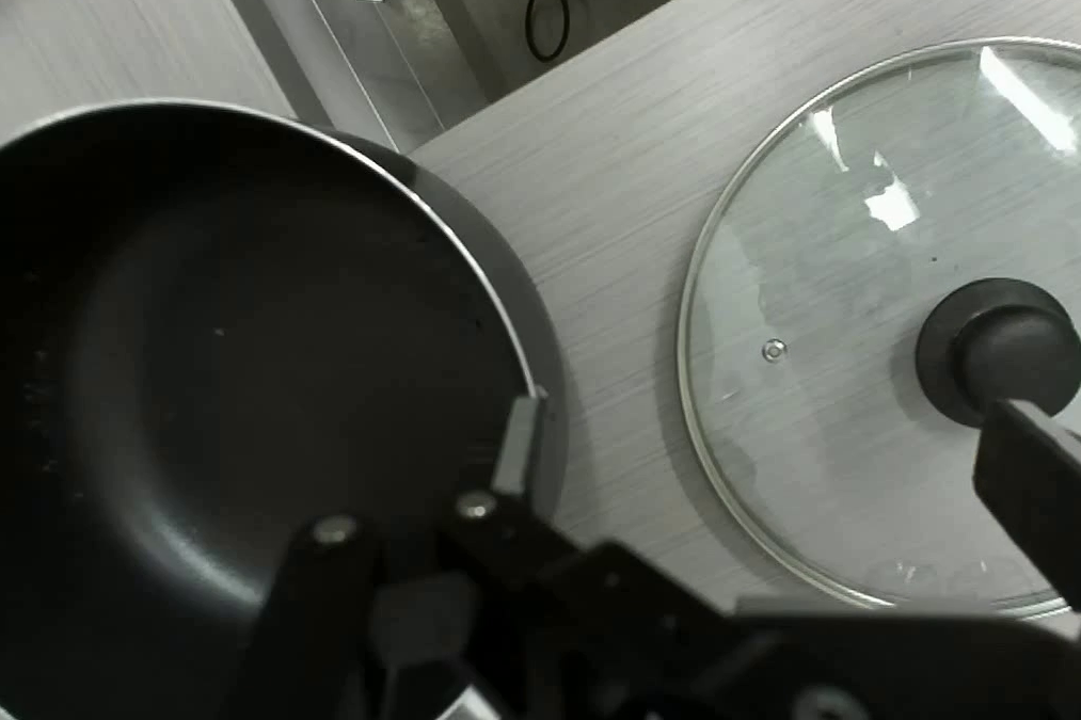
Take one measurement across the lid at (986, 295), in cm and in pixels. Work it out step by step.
Actual span ≈ 24.4 cm
Endpoints: (967, 598), (1003, 38)
Span in pixels = √((1003 − 967)² + (598 − 38)²) = 561 px
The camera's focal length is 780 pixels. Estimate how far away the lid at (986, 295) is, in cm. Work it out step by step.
Distance from the camera = focal length × actual span ÷ span in pixels = 780 × 24.4 ÷ 561 = 33.9 cm
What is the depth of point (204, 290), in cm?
35.7
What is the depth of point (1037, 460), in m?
0.137
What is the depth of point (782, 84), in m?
0.328
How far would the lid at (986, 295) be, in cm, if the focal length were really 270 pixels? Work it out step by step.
Distance from the camera = focal length × actual span ÷ span in pixels = 270 × 24.4 ÷ 561 = 11.7 cm
